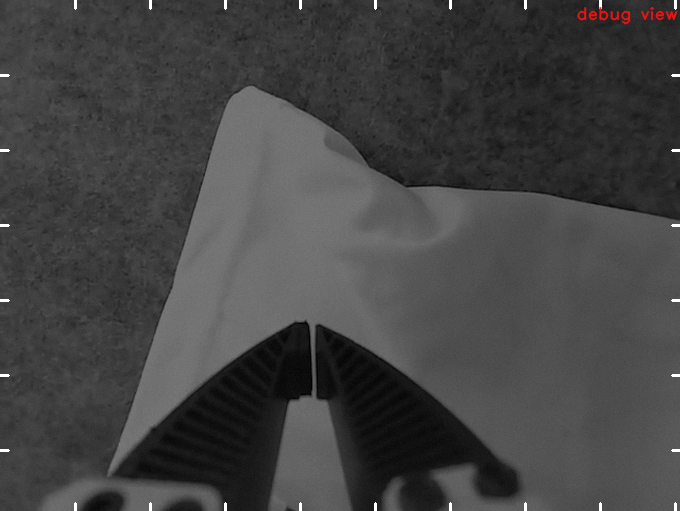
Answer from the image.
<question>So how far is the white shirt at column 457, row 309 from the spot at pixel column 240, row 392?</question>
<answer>10.0cm.</answer>
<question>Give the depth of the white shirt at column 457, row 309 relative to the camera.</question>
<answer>17.6cm.</answer>
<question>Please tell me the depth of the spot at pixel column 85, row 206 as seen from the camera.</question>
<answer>17.9cm.</answer>
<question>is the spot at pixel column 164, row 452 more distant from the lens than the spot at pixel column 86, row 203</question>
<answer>No.</answer>
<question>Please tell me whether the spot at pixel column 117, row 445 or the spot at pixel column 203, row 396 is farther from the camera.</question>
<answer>The spot at pixel column 117, row 445.</answer>
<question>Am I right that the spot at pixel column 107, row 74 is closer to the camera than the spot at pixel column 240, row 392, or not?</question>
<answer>No.</answer>
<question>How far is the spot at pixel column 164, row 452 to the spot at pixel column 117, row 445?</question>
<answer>11.3cm.</answer>
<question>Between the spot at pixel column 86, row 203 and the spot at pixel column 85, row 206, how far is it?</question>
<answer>0.1cm.</answer>
